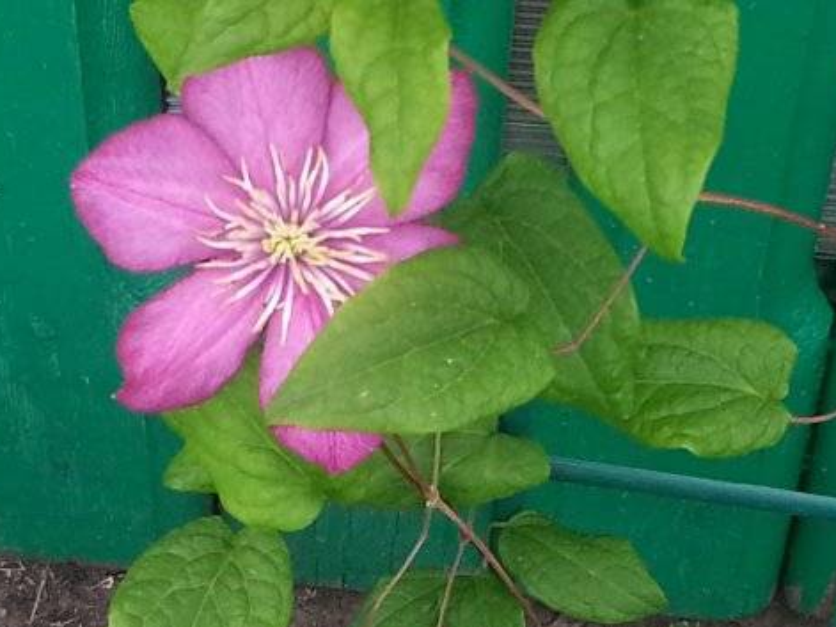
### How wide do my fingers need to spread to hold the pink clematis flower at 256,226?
10.2 cm

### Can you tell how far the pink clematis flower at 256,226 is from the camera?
59.9 cm

